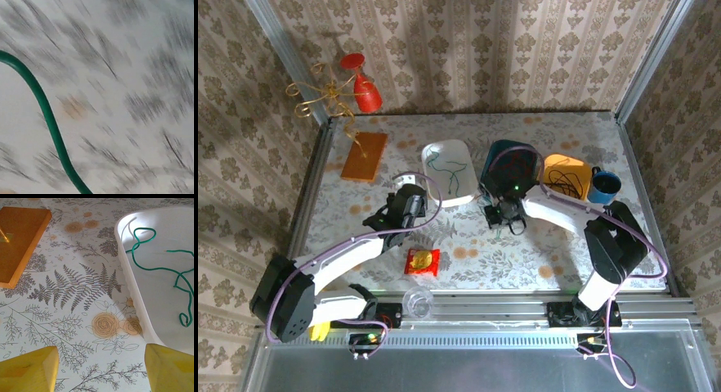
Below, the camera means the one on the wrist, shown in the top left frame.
(1) Let me know the depth of pixel (187, 16).
Solution: 13.0 centimetres from the camera.
(2) What distance is pixel (178, 185) from the camera at?
Solution: 13.8 centimetres or so.
(3) Q: distance between pixel (187, 26) and pixel (131, 19)?
Solution: About 2.6 centimetres, straight-line.
(4) please estimate depth for pixel (131, 19)
Solution: Pixel (131, 19) sits about 13.6 centimetres away.
(5) Quick one: depth of pixel (187, 26)?
Solution: 13.1 centimetres or so.
(6) Measure how far pixel (134, 44) and pixel (7, 185) are from each other.
Solution: Best guess: 10.4 centimetres.
(7) In terms of distance to the camera, which is greater: pixel (160, 122) or pixel (7, 185)?
Solution: It would be pixel (7, 185).
(8) Find the depth of pixel (134, 44).
Solution: 13.6 centimetres from the camera.
